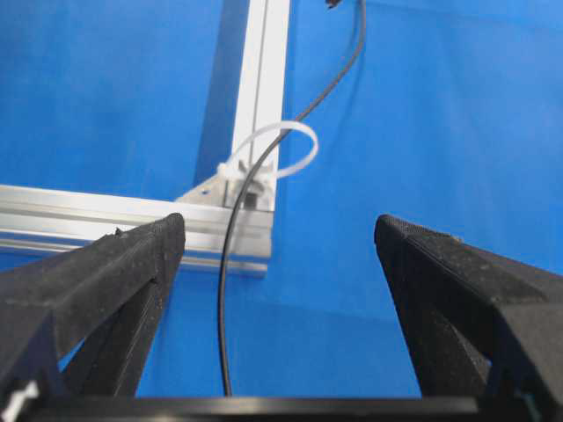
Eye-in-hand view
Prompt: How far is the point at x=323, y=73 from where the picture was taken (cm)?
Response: 42.6 cm

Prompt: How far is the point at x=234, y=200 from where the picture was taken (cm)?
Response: 32.9 cm

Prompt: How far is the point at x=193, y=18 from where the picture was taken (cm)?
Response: 43.7 cm

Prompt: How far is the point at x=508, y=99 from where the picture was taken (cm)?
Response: 43.4 cm

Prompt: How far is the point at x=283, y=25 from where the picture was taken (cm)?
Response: 41.6 cm

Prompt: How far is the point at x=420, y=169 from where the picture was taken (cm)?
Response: 38.8 cm

